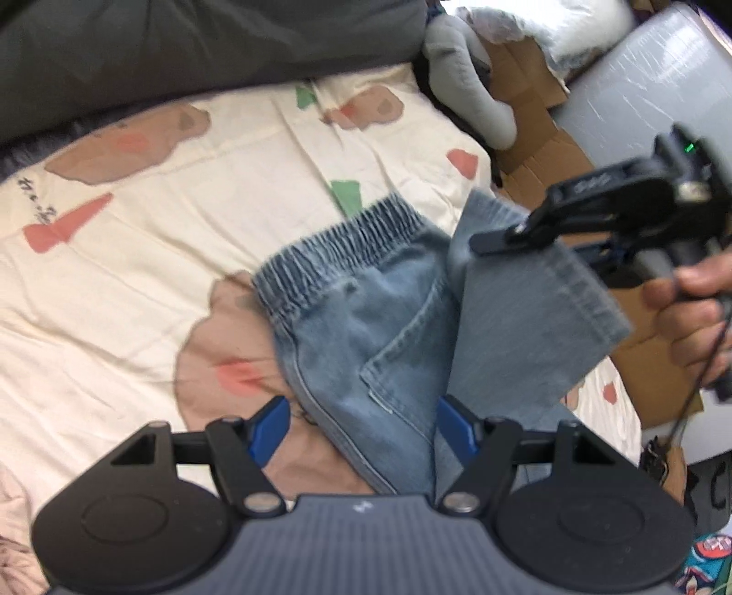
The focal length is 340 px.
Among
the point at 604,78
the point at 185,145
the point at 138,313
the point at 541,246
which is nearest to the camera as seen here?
the point at 541,246

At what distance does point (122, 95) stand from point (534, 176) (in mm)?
807

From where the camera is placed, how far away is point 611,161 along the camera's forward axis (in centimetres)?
54.5

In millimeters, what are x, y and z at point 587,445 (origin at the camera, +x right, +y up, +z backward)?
(63, -36, -77)

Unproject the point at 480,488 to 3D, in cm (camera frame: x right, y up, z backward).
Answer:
(2.4, -3.6, -6.3)

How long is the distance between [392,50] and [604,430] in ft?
2.602

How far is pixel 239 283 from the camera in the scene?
0.275m

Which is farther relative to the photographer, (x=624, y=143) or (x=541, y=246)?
(x=624, y=143)

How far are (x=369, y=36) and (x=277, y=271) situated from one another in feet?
1.383

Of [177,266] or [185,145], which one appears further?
[185,145]

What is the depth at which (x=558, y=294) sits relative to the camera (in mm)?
187

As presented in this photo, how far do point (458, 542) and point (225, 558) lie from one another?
0.039 m

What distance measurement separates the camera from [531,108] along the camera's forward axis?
1.931ft

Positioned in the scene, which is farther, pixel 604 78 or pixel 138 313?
pixel 604 78

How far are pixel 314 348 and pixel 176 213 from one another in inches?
7.27

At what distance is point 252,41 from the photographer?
0.988 ft

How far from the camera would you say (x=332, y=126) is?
42.1 centimetres

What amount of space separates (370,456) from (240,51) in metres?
0.479

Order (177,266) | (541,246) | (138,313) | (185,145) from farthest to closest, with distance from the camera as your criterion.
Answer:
(185,145) → (177,266) → (138,313) → (541,246)

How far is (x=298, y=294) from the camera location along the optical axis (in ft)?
0.814

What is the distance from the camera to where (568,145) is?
58.1 centimetres

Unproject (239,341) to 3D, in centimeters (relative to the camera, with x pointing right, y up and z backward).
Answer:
(-10.1, -1.7, -25.7)

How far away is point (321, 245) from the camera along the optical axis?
0.268 metres
